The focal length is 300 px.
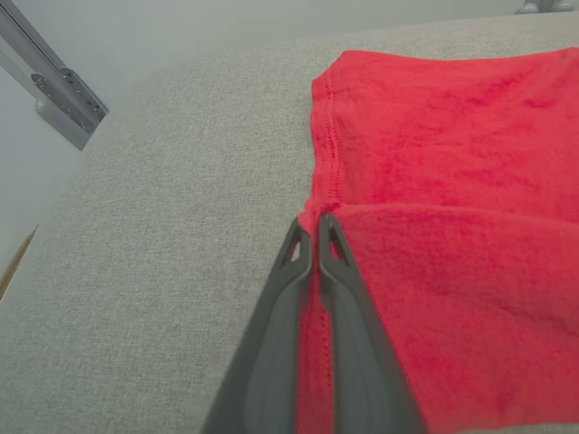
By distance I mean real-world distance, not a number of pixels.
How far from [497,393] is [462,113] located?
168 mm

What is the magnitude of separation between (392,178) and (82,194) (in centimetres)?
25.4

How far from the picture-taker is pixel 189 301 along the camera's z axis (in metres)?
0.18

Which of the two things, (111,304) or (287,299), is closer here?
(287,299)

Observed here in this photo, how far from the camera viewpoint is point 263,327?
0.07 metres

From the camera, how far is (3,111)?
52.2cm

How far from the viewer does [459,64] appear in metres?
0.21

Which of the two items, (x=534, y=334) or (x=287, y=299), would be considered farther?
(x=534, y=334)

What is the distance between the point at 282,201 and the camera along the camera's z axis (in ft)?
0.64

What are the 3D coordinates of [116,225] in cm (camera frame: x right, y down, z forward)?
(-12.8, 0.6, 22.3)

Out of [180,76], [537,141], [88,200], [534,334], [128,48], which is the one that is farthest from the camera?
[128,48]

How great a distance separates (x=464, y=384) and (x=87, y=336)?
0.21 meters

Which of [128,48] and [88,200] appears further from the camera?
[128,48]

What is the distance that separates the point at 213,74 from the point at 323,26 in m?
0.36

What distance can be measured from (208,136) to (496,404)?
0.819ft

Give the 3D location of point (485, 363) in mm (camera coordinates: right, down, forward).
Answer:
(85, 64, 123)

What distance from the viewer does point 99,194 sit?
249 mm

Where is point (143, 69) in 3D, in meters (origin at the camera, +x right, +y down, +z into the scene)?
(-0.332, -0.338, 0.667)

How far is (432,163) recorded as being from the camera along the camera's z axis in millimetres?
180

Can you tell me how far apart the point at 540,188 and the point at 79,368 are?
287mm

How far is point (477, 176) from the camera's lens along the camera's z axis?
0.17m

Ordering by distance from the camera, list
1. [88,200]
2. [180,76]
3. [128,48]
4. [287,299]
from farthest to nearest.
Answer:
[128,48]
[180,76]
[88,200]
[287,299]

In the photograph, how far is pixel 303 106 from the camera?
0.24m
